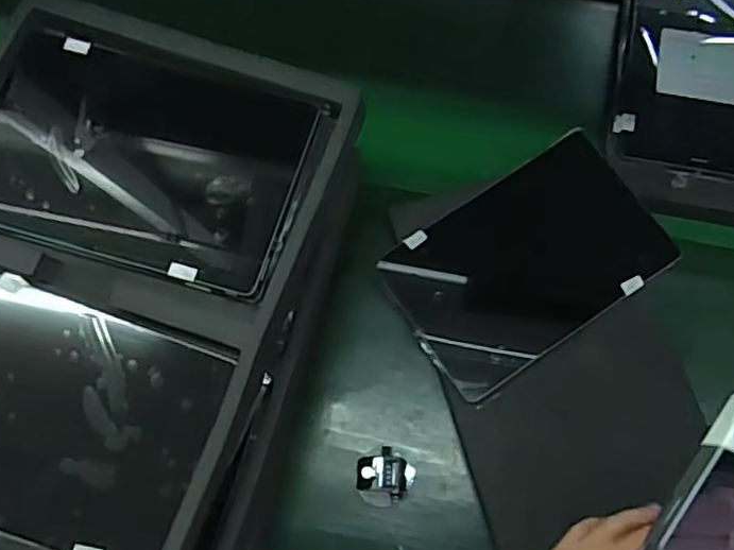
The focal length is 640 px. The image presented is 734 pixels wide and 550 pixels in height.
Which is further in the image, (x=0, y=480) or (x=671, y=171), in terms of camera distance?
(x=671, y=171)

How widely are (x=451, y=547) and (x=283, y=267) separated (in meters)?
0.31

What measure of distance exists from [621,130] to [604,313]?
0.742 ft

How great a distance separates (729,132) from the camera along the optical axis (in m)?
0.69

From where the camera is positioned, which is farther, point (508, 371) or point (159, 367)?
point (508, 371)

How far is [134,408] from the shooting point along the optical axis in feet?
1.58

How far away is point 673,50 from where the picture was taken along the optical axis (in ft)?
2.40

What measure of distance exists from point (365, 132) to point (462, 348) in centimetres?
32.1

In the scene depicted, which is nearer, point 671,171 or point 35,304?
point 35,304

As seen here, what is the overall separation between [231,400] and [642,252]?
15.85 inches

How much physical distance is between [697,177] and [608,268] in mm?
169

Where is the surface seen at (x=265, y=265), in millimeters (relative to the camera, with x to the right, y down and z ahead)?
(-75, -5, 494)

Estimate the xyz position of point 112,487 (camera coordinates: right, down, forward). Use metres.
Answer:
(-0.181, 0.154, 0.470)

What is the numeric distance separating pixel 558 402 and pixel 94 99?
0.57 meters

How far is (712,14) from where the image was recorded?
0.75 m

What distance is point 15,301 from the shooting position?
0.51 metres

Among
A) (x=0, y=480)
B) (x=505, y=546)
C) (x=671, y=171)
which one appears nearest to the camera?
(x=0, y=480)

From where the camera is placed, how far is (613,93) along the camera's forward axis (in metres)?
0.72

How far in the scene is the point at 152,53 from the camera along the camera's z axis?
582 millimetres

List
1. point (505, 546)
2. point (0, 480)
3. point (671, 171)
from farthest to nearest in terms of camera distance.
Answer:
point (671, 171) > point (505, 546) > point (0, 480)

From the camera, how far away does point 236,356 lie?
0.47 meters

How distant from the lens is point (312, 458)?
618mm

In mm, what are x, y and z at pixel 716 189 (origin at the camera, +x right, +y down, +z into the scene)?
(370, -90, 653)
